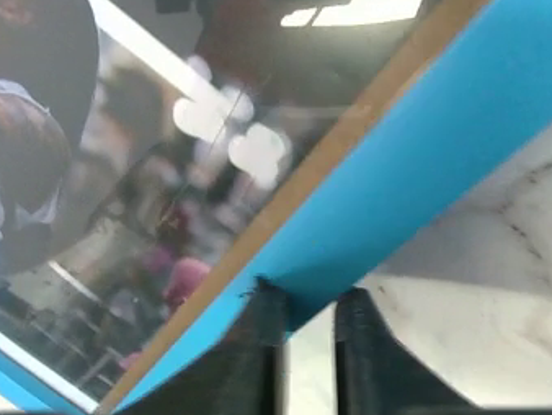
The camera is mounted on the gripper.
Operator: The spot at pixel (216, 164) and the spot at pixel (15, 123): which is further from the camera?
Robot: spot at pixel (15, 123)
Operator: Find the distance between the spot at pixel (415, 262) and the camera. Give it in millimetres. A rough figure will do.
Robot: 150
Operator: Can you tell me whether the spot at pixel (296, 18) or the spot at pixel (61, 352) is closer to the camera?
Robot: spot at pixel (296, 18)
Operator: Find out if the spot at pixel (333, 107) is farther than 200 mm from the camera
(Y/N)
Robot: N
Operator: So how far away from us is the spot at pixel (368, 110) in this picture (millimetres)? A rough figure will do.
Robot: 117
